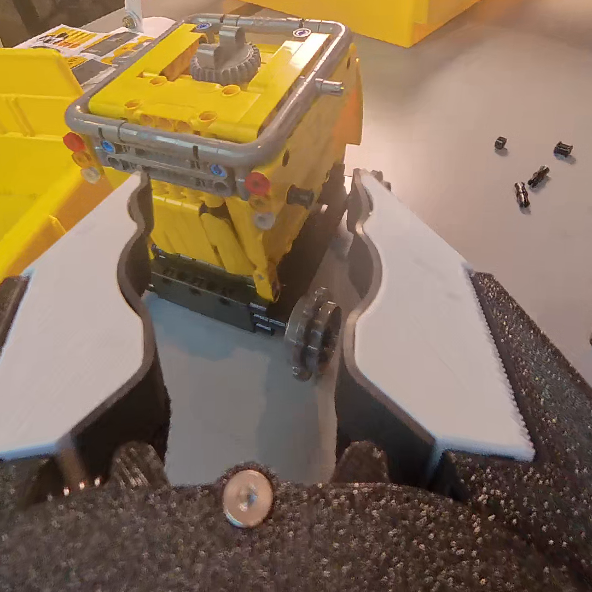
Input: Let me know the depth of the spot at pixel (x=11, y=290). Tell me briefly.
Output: Around 8.4cm.
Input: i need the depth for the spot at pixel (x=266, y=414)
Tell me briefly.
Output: The depth is 19.9cm.
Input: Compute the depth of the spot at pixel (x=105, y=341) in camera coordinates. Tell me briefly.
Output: Roughly 7.6cm from the viewpoint.
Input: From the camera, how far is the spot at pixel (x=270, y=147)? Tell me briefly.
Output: 13.0cm.
